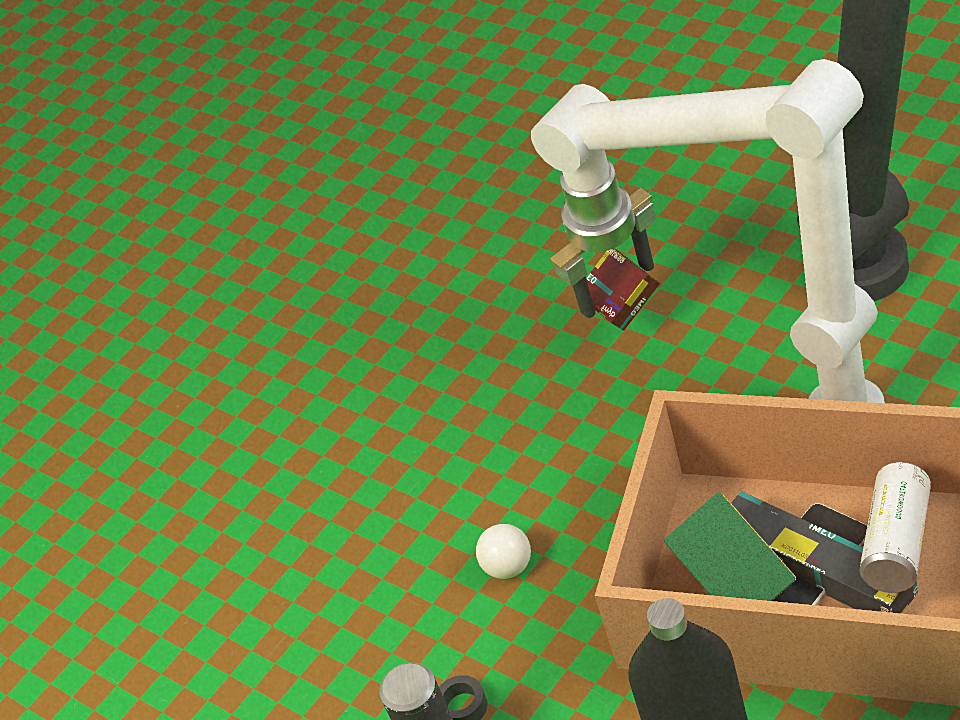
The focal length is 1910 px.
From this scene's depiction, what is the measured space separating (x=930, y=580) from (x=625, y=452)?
36.7 centimetres

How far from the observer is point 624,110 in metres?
1.842

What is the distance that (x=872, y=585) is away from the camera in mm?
1808

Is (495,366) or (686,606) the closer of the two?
(686,606)

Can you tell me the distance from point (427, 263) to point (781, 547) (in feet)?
2.183

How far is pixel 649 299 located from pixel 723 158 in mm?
249

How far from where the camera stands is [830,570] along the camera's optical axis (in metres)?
1.847

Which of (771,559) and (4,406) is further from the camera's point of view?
(4,406)

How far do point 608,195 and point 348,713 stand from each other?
0.589 meters

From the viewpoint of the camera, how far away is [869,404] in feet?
6.144

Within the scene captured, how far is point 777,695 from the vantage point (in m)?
1.810

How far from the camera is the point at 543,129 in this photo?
1.892 metres

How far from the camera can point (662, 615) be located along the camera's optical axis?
1521mm

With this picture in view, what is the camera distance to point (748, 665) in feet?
5.923

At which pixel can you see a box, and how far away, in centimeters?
(619,288), 210.3 centimeters

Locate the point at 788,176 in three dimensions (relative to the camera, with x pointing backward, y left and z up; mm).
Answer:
(-2306, -373, 222)

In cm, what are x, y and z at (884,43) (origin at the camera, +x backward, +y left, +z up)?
(-184.3, -39.1, 30.6)
